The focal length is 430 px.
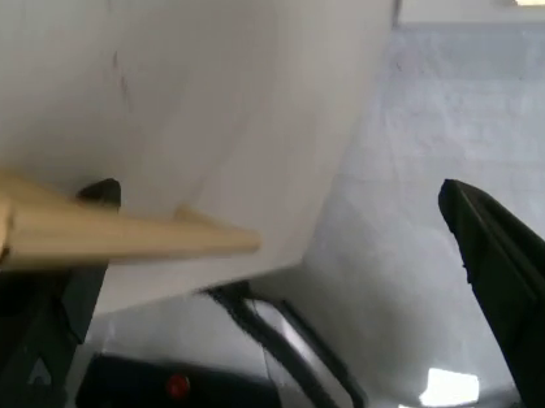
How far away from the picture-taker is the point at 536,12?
614mm

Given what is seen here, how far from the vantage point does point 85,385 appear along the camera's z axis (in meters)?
0.58

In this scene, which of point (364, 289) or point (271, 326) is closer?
point (271, 326)

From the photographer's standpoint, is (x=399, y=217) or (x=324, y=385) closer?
(x=324, y=385)

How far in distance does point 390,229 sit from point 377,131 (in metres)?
0.17

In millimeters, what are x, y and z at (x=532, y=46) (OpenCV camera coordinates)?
(437, -266, 737)

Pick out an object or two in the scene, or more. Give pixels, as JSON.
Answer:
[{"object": "handle", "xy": [96, 228]}]

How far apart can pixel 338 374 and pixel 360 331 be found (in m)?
0.22

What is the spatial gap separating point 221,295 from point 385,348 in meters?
0.35

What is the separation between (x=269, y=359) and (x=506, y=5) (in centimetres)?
57.3

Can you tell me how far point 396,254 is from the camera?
74.7cm

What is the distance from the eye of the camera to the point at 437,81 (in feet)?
2.50

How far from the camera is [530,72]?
0.73 m

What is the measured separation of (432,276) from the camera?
0.73m

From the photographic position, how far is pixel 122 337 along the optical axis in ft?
1.85

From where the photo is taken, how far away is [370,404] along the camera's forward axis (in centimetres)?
72.9

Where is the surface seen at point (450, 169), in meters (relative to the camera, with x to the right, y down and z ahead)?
(0.302, -0.059, 0.744)

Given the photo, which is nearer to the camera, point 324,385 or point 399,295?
point 324,385
